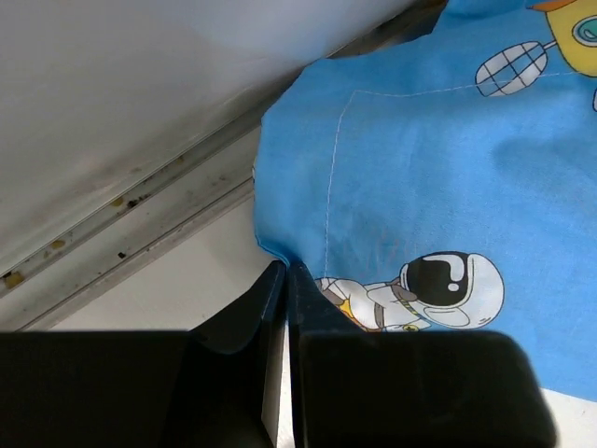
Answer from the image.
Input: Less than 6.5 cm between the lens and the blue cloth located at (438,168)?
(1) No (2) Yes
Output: 1
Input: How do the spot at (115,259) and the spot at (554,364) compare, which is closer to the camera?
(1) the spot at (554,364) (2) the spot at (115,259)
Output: 1
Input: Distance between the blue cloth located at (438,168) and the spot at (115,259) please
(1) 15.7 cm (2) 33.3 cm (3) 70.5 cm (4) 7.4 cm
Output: 1
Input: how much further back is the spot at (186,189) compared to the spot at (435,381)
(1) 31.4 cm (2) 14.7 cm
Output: 2
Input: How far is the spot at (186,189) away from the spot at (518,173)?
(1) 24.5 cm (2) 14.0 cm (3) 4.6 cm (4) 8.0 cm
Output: 2
